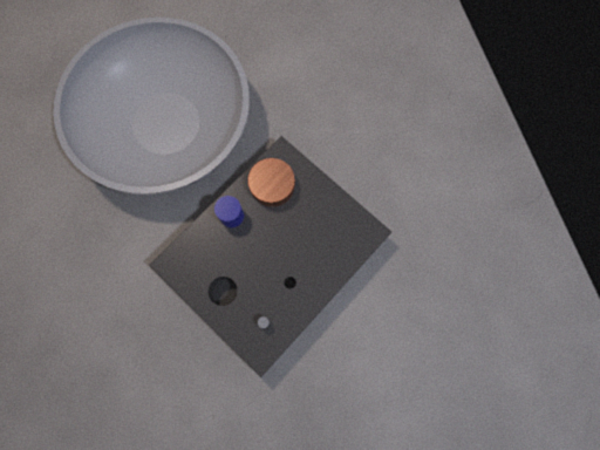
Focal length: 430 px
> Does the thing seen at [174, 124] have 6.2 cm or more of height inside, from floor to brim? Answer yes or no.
No
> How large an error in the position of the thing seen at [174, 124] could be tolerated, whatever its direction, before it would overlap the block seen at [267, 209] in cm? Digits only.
1.5
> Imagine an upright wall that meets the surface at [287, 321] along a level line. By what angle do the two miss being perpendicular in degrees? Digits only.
0
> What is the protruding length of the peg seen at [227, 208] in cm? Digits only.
1.9
